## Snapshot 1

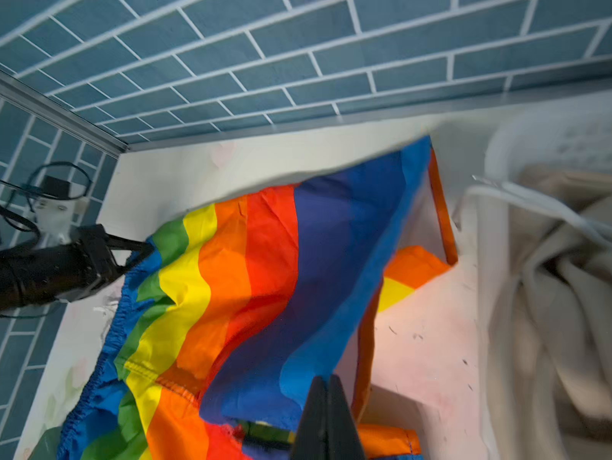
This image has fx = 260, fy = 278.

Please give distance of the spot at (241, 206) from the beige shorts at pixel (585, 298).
0.348 m

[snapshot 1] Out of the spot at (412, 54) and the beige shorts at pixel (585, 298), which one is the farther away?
the spot at (412, 54)

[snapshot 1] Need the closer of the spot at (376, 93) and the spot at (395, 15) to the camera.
the spot at (395, 15)

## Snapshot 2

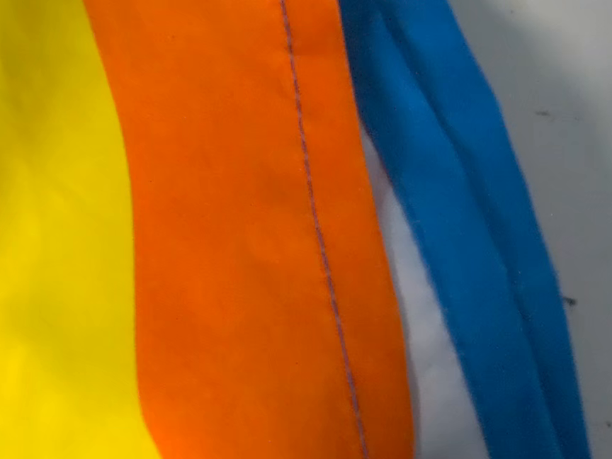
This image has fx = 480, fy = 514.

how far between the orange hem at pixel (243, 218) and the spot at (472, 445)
0.066 m

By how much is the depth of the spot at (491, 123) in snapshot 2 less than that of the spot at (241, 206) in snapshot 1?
0.270 m

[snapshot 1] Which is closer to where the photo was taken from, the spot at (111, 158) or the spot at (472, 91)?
the spot at (472, 91)

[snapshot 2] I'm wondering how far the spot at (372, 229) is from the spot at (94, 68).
0.062 m

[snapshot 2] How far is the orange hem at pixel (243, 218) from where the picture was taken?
0.097 m

